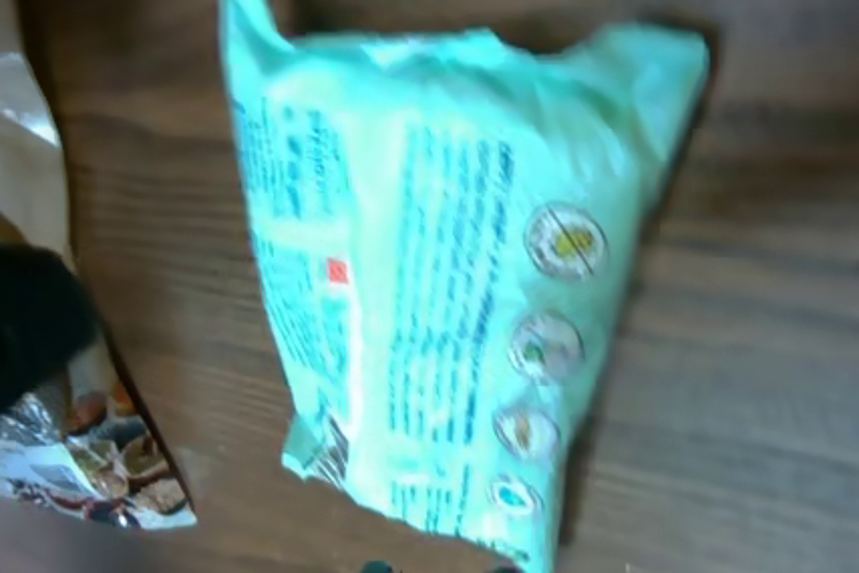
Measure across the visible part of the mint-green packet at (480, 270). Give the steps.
Real span: about 7.1 cm
Edge pixels: (247, 199), (617, 312)
Span in pixels = sqrt((617 - 247)^2 + (312 - 199)^2) = 387 px
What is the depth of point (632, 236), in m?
0.10
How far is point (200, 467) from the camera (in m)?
0.24
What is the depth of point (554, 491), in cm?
13.4
